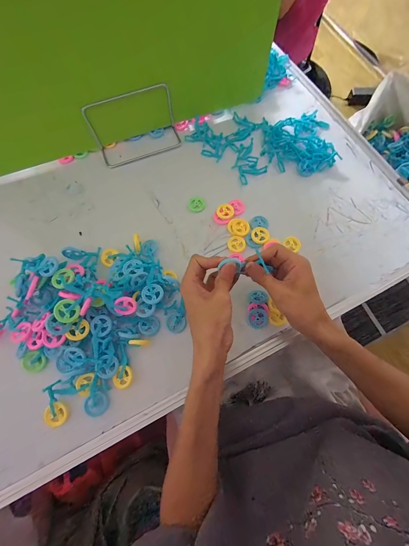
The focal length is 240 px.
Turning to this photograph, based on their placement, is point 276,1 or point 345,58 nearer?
point 276,1

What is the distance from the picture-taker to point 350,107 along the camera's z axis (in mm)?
1175

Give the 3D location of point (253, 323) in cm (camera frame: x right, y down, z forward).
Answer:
(7.1, 7.3, 35.2)

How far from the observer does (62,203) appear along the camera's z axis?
0.429 m

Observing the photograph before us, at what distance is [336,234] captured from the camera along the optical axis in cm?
40.9

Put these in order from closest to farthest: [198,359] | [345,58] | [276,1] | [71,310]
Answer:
[198,359] → [71,310] → [276,1] → [345,58]

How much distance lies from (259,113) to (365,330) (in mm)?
786

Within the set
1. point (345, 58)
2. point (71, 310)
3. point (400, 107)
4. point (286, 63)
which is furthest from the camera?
point (345, 58)

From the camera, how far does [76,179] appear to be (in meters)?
0.445

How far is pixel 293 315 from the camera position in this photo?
288 mm

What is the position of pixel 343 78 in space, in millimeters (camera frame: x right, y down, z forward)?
(719, -1004, 1248)

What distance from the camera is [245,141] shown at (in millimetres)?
466

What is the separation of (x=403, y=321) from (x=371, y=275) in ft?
2.318

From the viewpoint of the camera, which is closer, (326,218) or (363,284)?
(363,284)

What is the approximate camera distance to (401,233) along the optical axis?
0.411 metres

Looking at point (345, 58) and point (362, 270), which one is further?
point (345, 58)

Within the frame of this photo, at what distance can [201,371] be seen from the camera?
0.851ft

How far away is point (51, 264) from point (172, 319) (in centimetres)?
18.5

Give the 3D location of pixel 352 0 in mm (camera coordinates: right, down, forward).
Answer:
(835, -1532, 1360)

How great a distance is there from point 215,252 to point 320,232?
0.597ft

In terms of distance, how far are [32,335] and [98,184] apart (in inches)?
10.91

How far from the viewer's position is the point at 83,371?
0.325 meters

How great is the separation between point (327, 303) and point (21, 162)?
63.7cm
